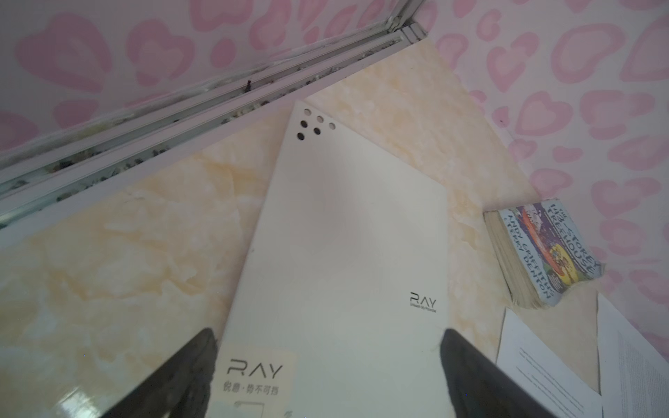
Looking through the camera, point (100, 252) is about 166 mm away.
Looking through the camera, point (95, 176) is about 191 mm away.
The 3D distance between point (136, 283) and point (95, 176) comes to 94 mm.
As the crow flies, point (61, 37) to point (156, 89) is 80 mm.
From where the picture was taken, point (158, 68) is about 226 mm away.
